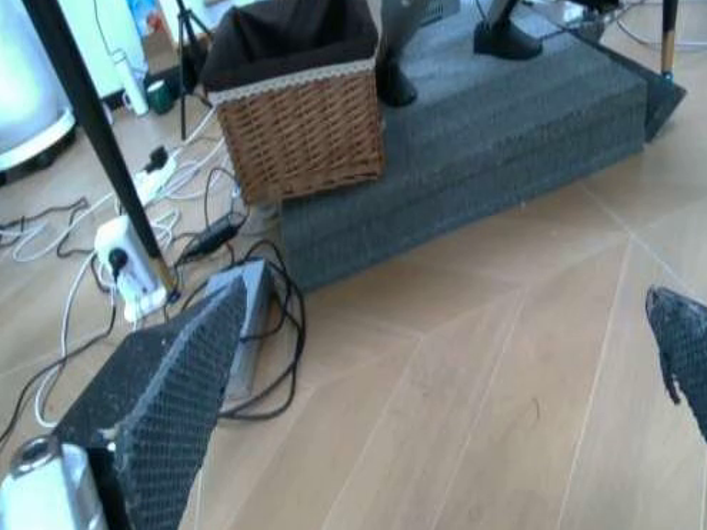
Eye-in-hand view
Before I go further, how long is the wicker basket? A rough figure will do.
The span of the wicker basket along its longest direction is 287 mm.
